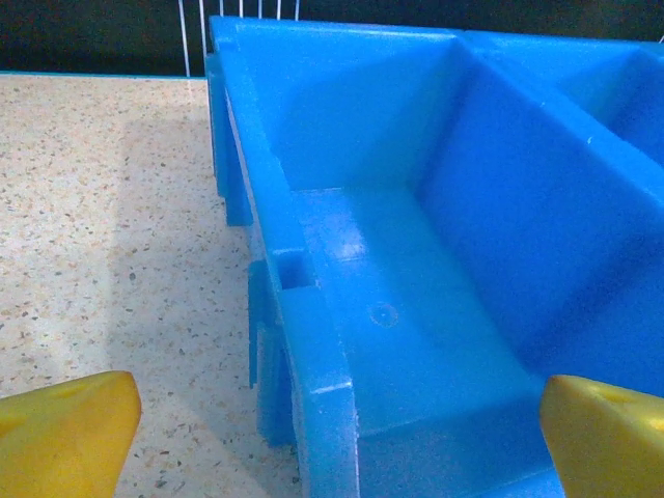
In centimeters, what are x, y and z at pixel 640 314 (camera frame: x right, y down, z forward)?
(11.9, 2.6, 15.4)

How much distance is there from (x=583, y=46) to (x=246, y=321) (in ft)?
0.944

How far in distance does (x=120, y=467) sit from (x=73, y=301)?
14.8 centimetres

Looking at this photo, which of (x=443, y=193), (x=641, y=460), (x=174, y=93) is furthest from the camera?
(x=174, y=93)

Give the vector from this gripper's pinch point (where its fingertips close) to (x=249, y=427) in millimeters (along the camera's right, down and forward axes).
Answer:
(-37, 45, 83)

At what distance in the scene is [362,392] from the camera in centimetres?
19.2

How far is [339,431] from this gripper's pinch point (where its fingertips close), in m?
0.013

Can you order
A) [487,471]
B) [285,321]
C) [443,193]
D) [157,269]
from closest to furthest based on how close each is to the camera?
[285,321]
[487,471]
[157,269]
[443,193]

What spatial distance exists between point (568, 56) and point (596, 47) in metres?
0.023

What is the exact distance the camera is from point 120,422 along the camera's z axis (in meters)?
0.087

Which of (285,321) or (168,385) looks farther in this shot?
(168,385)

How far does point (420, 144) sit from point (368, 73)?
66mm

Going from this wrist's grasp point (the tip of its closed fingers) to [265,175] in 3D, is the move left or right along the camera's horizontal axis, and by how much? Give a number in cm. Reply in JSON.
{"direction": "left", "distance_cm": 2.1}

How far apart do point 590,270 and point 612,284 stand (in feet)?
0.035

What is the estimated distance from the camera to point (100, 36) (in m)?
0.377

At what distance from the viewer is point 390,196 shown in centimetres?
29.9

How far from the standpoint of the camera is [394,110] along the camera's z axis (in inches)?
10.21

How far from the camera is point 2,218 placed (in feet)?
0.777

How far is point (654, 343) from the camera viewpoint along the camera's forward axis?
0.150 metres

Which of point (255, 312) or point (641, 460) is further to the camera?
point (255, 312)

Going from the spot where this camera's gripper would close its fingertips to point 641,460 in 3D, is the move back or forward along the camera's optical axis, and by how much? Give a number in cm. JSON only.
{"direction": "back", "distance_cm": 2.9}

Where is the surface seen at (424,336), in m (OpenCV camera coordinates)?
(0.050, 0.048, 0.219)

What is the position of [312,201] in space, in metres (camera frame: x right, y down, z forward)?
(-0.013, -0.032, 0.281)

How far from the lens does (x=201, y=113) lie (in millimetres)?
351

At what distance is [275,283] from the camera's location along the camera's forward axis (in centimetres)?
9.5

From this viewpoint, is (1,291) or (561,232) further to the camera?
(1,291)

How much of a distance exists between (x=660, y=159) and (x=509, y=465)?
0.246 m
